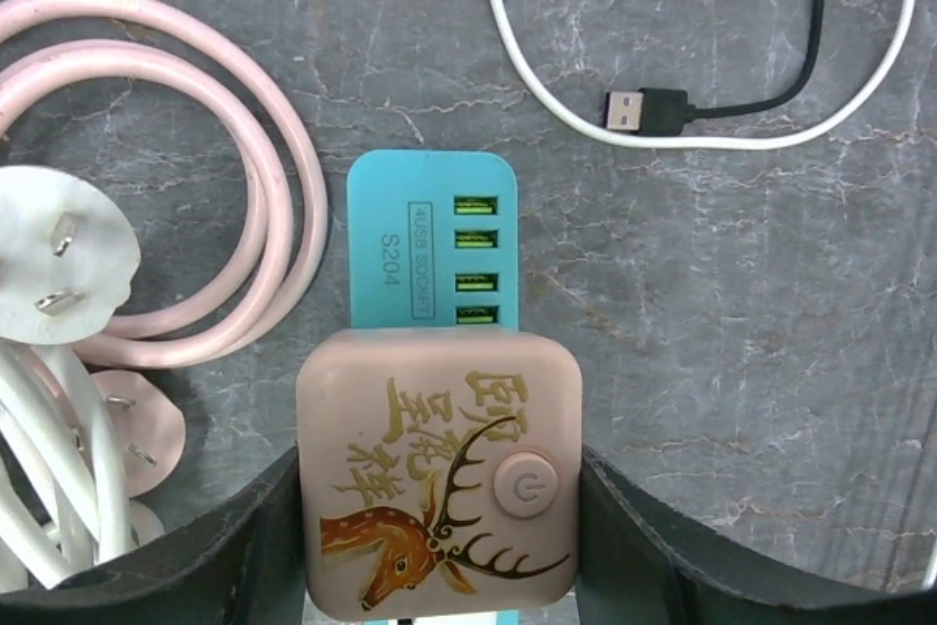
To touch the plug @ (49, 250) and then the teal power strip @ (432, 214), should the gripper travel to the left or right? right
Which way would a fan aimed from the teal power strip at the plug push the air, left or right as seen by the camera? left
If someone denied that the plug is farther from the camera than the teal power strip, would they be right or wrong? right
